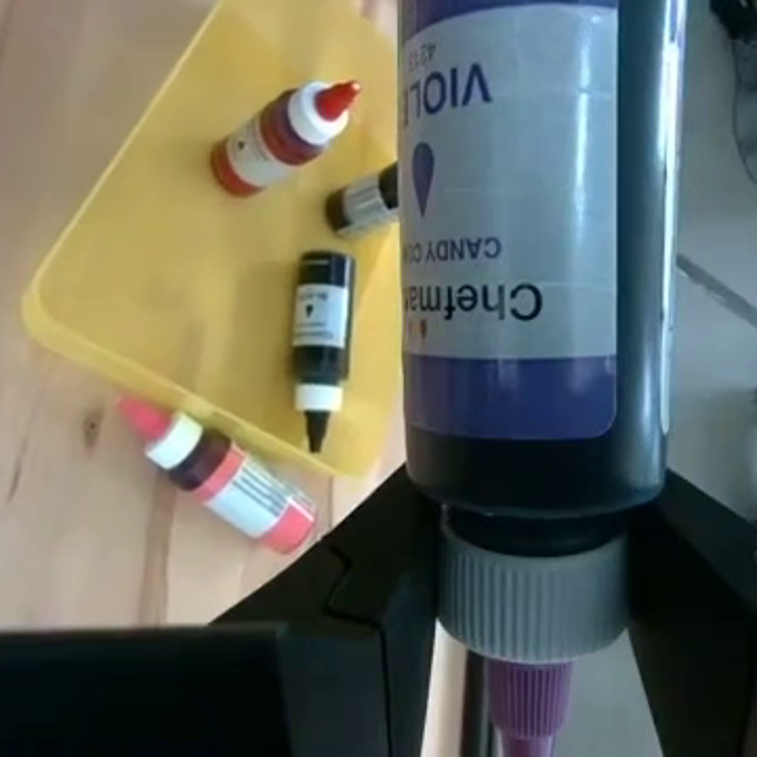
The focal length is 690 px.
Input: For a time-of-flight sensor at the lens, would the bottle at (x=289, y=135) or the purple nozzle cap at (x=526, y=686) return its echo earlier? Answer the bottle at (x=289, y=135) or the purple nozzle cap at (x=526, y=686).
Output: The purple nozzle cap
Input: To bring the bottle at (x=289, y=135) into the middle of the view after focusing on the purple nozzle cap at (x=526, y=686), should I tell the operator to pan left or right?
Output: Left
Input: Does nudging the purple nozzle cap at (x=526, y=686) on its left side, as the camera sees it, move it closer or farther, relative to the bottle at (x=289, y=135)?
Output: Farther
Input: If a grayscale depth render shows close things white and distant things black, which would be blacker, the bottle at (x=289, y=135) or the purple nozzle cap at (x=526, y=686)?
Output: The bottle
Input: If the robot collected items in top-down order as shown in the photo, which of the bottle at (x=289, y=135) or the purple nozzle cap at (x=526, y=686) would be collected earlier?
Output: The bottle
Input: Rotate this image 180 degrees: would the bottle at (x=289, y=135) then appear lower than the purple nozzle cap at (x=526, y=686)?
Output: Yes
